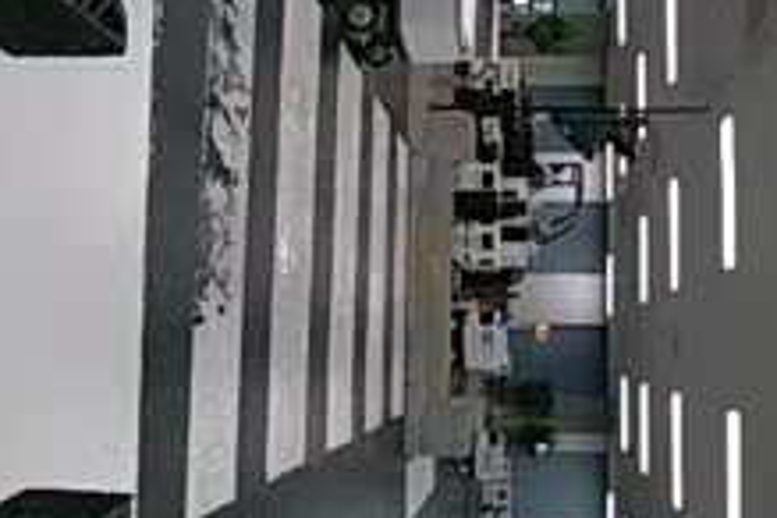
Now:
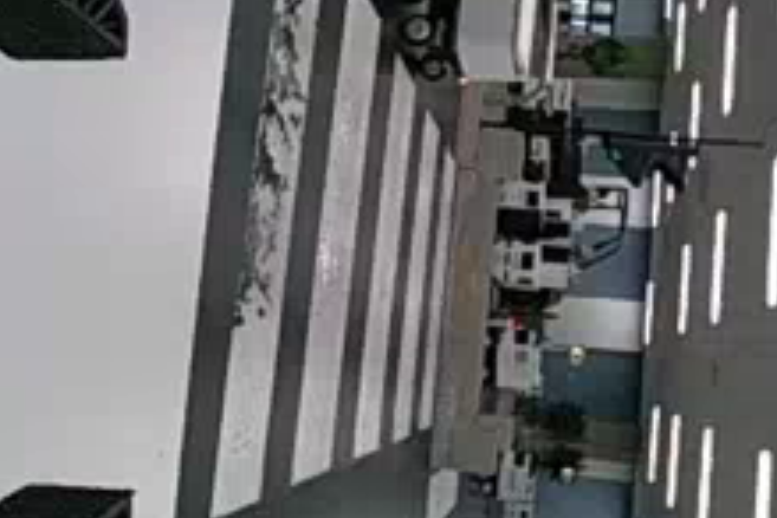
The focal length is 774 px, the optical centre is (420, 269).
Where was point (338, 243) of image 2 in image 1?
[296, 235]
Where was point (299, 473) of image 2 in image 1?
[274, 470]
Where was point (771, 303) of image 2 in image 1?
[728, 266]
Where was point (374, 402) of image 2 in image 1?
[344, 393]
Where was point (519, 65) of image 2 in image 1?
[464, 45]
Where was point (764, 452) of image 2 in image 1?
[731, 412]
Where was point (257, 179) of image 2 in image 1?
[206, 174]
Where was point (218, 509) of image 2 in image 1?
[193, 511]
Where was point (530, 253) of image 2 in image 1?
[489, 234]
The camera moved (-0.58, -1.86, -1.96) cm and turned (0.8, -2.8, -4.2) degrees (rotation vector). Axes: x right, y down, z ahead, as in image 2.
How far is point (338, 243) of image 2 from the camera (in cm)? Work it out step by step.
Match in image 1: (296, 235)
Lens distortion: small
With the camera's turn undone = (296, 235) rotated by (-0.8, 2.8, 4.2) degrees = (337, 238)
Parallax in y = 238 - 243 = -5 px, too small to triangulate
Depth by eye ≈ 351.6 cm
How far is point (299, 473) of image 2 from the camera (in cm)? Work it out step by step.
Match in image 1: (274, 470)
Lens distortion: small
With the camera's turn undone = (274, 470) rotated by (-0.8, 2.8, 4.2) degrees = (298, 470)
Parallax in y = 470 - 473 = -3 px, too small to triangulate
Depth by eye ≈ 324.2 cm
